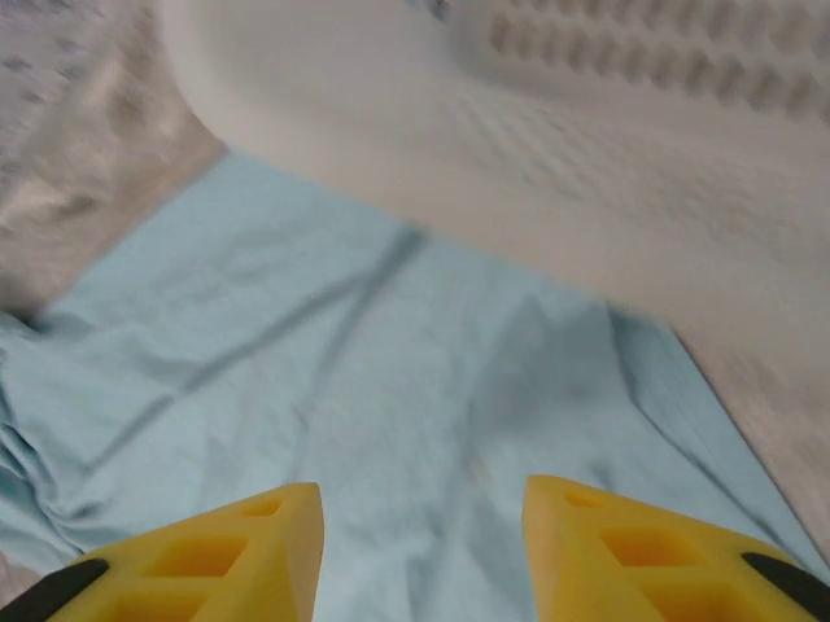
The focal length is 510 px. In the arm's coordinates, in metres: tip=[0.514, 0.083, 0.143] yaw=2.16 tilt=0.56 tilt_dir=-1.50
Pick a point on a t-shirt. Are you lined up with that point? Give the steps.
T-shirt: at (389, 376)
Going straight down, the gripper lands at: (569, 353)
Gap right in the picture ≈ -0.083 m
Gap up in the picture ≈ -0.020 m
Picture right, in the arm's axes = (cos(yaw), sin(yaw)) = (cos(2.16), sin(2.16)) = (-0.556, 0.831)
Picture up, in the arm's axes = (-sin(yaw), cos(yaw)) = (-0.831, -0.556)
Move = gap right × picture right + gap up × picture up = -0.083 × (-0.556, 0.831) + (-0.020) × (-0.831, -0.556) = (0.063, -0.058) m
New position = tip + move = (0.514, 0.083) + (0.063, -0.058) = (0.577, 0.025) m
Length of the move = √(0.063² + (-0.058)²) = 0.086 m
Lined up (within 0.02 m)? 0.086 ≥ 0.02, so no
